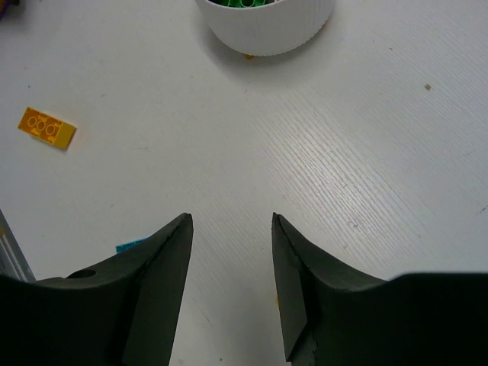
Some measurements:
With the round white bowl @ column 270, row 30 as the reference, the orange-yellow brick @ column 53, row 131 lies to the left in the picture.
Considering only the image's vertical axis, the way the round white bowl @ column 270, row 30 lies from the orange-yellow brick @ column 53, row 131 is up.
